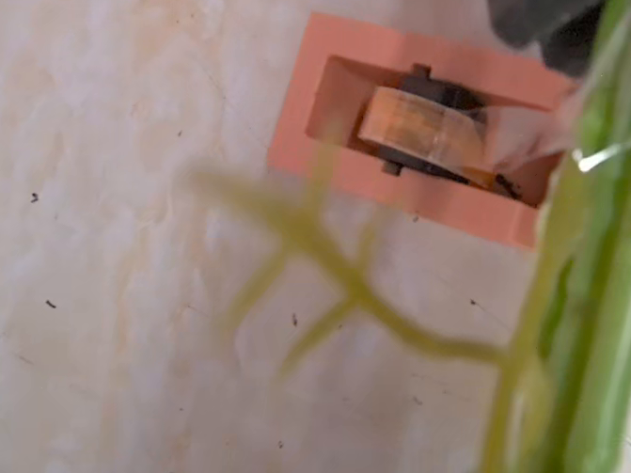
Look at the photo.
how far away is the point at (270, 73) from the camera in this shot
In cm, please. 26.5 centimetres.
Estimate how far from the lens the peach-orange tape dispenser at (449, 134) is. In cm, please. 15.1 centimetres.
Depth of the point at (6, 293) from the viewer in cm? 34.0 centimetres.
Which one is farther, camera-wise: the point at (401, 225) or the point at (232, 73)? The point at (232, 73).
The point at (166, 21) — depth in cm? 30.2 centimetres.
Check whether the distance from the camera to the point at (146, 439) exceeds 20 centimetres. Yes.
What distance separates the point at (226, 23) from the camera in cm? 28.2 centimetres.
